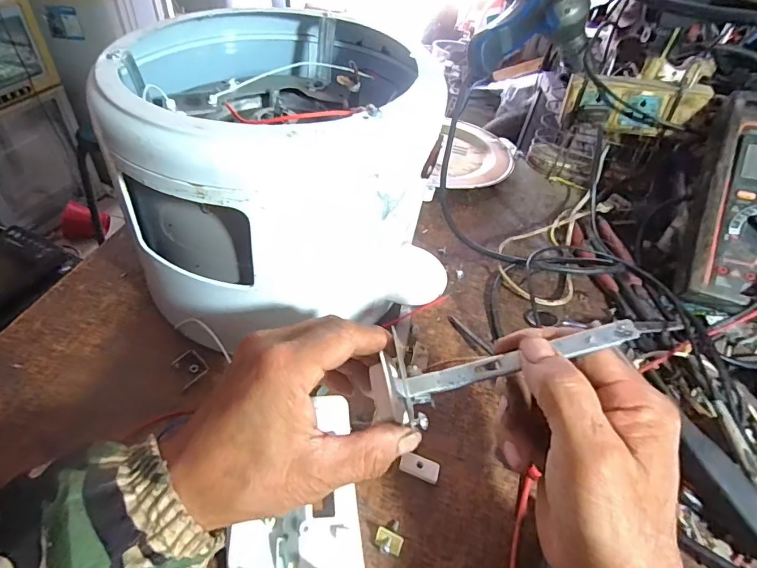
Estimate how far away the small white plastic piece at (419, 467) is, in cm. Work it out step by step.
Edges: (400, 459), (439, 475)
Real size ≈ 2.9 cm
Apparent size = √((439 - 400)² + (475 - 459)²) = 42 px
Focal length ≈ 430 px
Depth = focal length · real size / apparent size = 430 · 2.9 / 42 = 29.7 cm
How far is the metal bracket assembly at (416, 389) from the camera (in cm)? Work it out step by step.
Edges: (369, 371), (640, 333)
Real size ≈ 15.2 cm
Apparent size = √((640 - 369)² + (371 - 333)²) = 274 px
Depth = focal length · real size / apparent size = 430 · 15.2 / 274 = 23.9 cm
